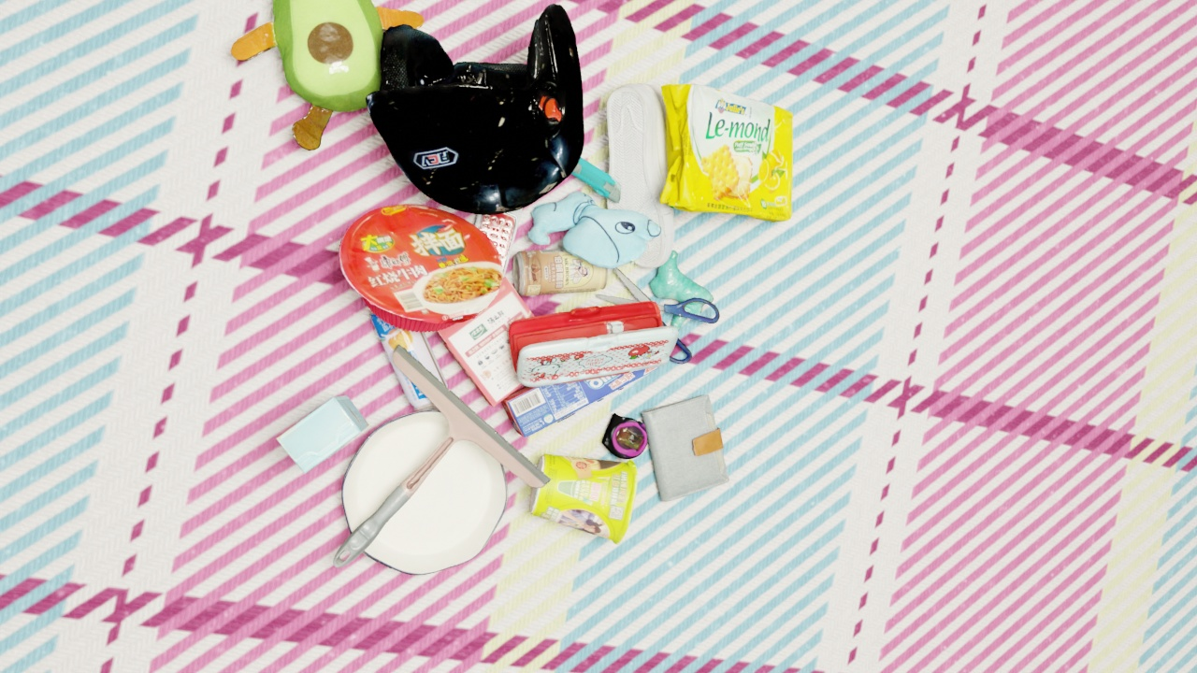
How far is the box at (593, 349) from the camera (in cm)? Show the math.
Opposite edges: (511, 361), (677, 333)
Real size ≈ 20.8 cm
Size in the image = √((677 − 511)² + (361 − 333)²) = 168 px
Focal length ≈ 860 px
Distance from the camera = focal length × real size ÷ size in the image = 860 × 20.8 ÷ 168 = 106.5 cm
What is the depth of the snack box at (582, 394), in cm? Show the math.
Opposite edges: (517, 432), (645, 370)
Real size ≈ 18.7 cm
Size in the image = √((645 − 517)² + (432 − 370)²) = 142 px
Distance from the camera = focal length × real size ÷ size in the image = 860 × 18.7 ÷ 142 = 113.3 cm
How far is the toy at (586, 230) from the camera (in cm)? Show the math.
Opposite edges: (533, 210), (646, 249)
Real size ≈ 15.4 cm
Size in the image = √((646 − 533)² + (249 − 210)²) = 120 px
Distance from the camera = focal length × real size ÷ size in the image = 860 × 15.4 ÷ 120 = 110.4 cm
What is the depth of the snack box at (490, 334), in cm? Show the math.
Opposite edges: (450, 326), (505, 399)
Real size ≈ 11.8 cm
Size in the image = √((505 − 450)² + (399 − 326)²) = 91 px
Distance from the camera = focal length × real size ÷ size in the image = 860 × 11.8 ÷ 91 = 111.5 cm
